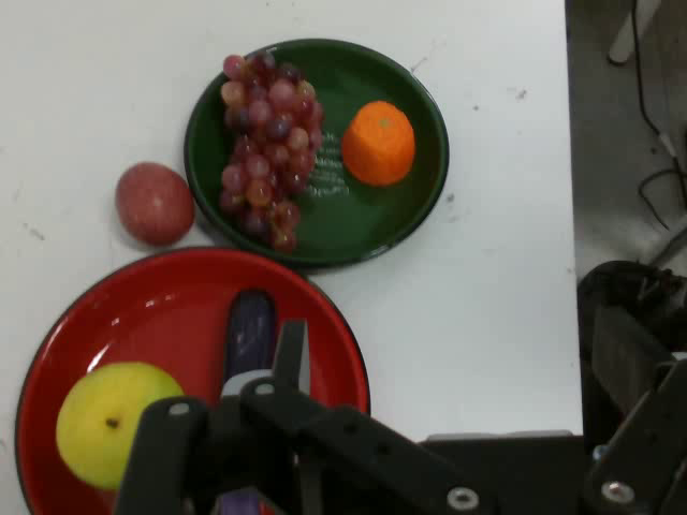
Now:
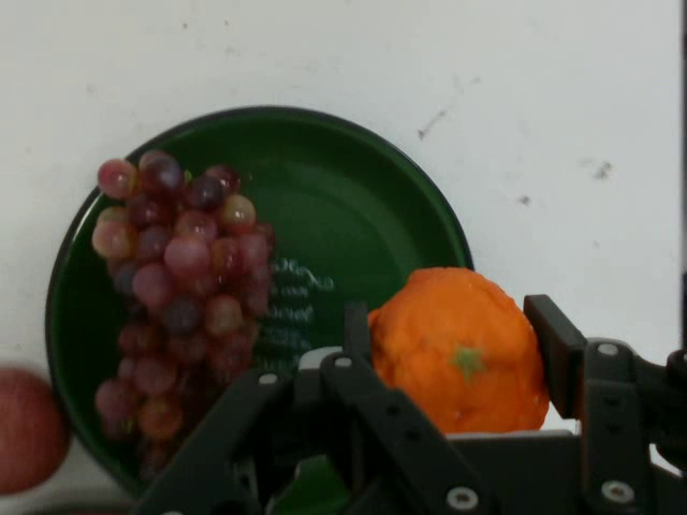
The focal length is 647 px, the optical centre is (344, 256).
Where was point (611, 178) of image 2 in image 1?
[525, 98]
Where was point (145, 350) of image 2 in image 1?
[251, 153]
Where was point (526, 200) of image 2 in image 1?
[476, 107]
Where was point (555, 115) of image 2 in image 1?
[493, 63]
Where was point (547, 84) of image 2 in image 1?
[488, 46]
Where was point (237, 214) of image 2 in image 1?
[305, 91]
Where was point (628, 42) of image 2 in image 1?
[535, 27]
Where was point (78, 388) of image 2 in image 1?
[203, 184]
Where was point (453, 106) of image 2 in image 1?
[432, 55]
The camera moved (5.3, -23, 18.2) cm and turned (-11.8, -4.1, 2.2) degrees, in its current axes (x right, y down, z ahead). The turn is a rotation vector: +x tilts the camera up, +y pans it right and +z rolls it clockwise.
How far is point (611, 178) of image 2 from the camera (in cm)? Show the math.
Same point in image 1: (525, 98)
Lens distortion: small
Without the rotation = (525, 98) rotated by (11.8, 4.1, -2.2) degrees = (583, -68)
Shift in y = -68 - 178 = -246 px
Pixels from centre = -68 - 256 = -324 px
Depth = (focal length * move down - pixels from centre * move ahead) / shift = (647 * (-23) - (-324) * 18.2) / (-246) = (-14881 - (-5896.8)) / (-246) = -8984.2 / (-246) = 36.5 cm
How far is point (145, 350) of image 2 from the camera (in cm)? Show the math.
Same point in image 1: (251, 153)
Lens distortion: small
Without the rotation = (251, 153) rotated by (11.8, 4.1, -2.2) degrees = (287, 14)
Shift in y = 14 - 350 = -336 px
Pixels from centre = 14 - 256 = -242 px
Depth = (focal length * move down - pixels from centre * move ahead) / shift = (647 * (-23) - (-242) * 18.2) / (-336) = (-14881 - (-4404.4)) / (-336) = -10476.6 / (-336) = 31.2 cm
